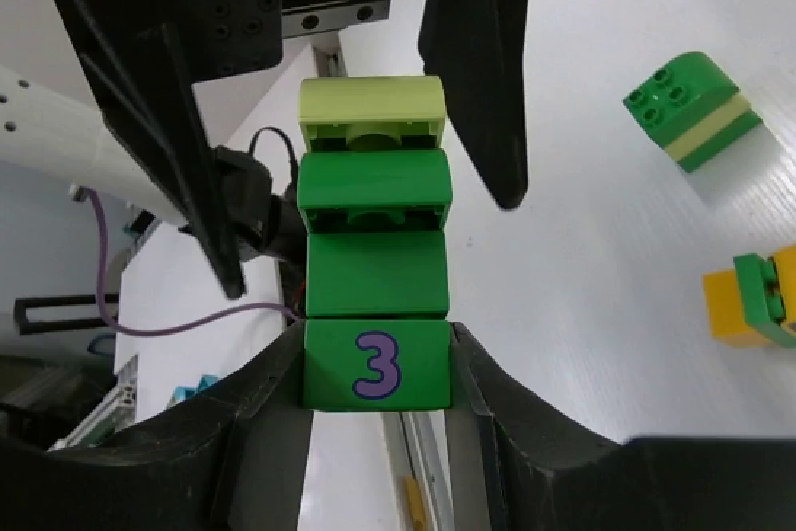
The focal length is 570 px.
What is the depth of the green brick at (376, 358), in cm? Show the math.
Physical span ≈ 1.9 cm
Edges: (376, 320), (376, 410)
Apparent span = 410 − 320 = 90 px
Depth = focal length × physical span / apparent span = 570 × 1.9 / 90 = 12.0 cm
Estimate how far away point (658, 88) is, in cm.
31.2
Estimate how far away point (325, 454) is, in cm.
51.1
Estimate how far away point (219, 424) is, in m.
0.081
